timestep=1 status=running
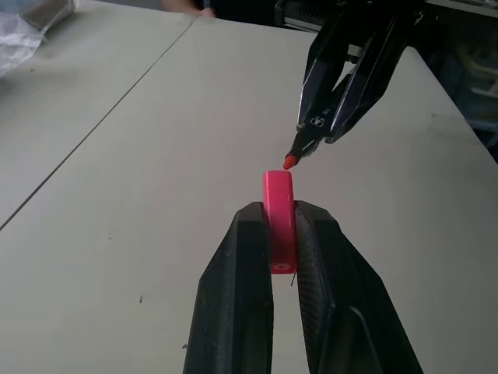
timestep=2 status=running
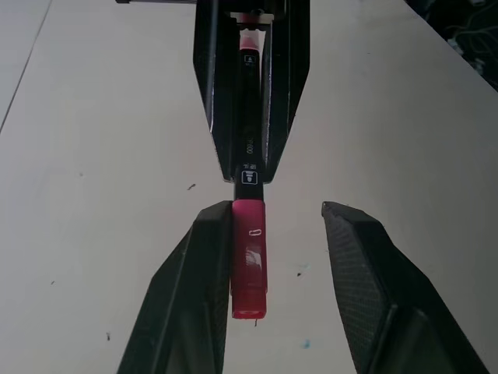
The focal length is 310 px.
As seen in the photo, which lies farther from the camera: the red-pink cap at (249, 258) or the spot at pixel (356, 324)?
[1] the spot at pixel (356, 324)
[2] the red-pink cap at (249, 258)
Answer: [2]
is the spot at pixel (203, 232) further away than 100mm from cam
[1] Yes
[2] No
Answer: [2]
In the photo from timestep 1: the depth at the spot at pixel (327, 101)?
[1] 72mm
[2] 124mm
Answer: [2]
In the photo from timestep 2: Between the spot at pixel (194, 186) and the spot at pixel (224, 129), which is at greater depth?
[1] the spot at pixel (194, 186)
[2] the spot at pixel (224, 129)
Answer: [1]
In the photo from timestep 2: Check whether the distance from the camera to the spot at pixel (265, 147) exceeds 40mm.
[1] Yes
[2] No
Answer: [1]
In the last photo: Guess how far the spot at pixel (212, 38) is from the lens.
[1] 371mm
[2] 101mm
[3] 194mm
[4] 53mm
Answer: [2]
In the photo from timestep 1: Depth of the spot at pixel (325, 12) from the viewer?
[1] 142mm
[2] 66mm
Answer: [1]
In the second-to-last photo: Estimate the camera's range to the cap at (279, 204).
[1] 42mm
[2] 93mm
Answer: [2]
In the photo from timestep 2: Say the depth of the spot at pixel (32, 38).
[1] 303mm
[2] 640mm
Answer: [1]
